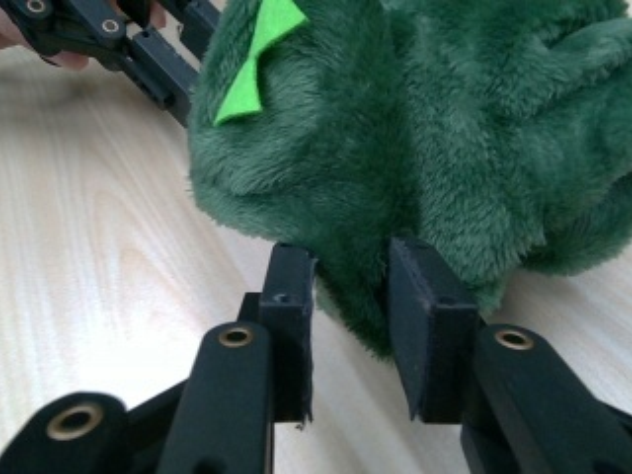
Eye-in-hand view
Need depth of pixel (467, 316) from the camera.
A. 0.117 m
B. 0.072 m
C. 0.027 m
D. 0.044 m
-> B
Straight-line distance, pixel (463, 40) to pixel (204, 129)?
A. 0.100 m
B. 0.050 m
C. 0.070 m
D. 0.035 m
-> C
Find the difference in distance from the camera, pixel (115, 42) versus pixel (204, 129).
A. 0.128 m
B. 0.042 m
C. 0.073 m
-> B
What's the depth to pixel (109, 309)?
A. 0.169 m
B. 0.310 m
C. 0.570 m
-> A
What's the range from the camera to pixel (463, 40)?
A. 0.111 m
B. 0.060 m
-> A
